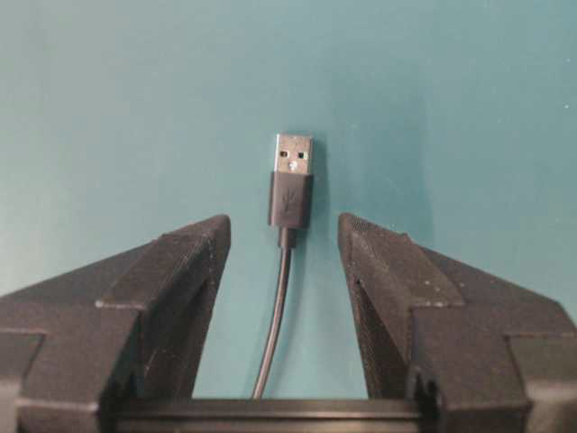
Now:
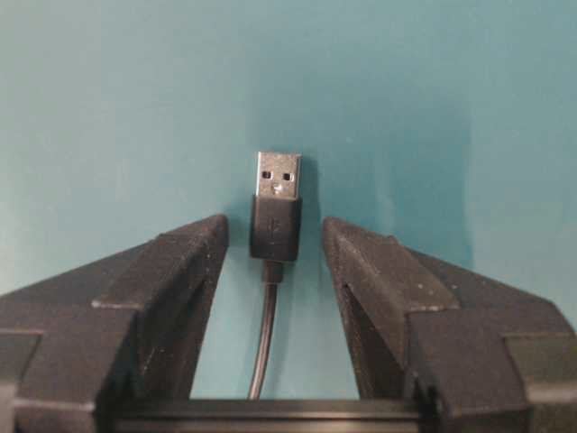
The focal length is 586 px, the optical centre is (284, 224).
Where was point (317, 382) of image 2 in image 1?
[333, 343]
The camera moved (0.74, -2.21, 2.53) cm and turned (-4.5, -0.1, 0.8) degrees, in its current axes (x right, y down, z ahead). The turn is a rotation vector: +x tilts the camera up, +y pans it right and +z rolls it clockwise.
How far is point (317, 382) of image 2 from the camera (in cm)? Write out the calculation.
Match in image 1: (333, 343)
Lens distortion: small
Corrected for the turn = (333, 343) rotated by (4.5, 0.1, -0.8) degrees = (335, 295)
Shift in y = 295 − 382 = -87 px
Pixels from centre = 295 − 224 = 71 px
Depth = (focal length × move down − pixels from centre × move ahead) ÷ shift = (586 × (-2.21) − 71 × 2.53) ÷ (-87) = (-1295.06 − 179.63) ÷ (-87) = -1474.69 ÷ (-87) = 17.0 cm
